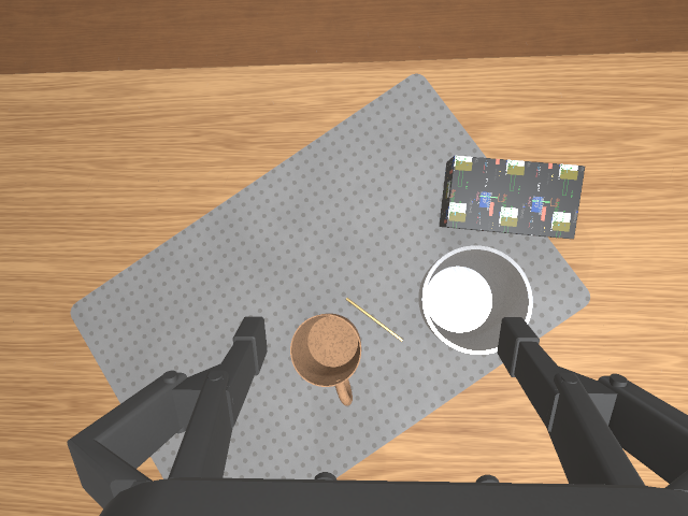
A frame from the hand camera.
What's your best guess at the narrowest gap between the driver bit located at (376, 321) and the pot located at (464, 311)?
~0.04 m
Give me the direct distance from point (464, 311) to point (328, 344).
~0.17 m
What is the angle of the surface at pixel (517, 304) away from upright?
~3°
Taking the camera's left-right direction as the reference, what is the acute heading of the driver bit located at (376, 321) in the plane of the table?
~37°
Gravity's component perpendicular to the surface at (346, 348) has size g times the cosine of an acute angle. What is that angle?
~0°
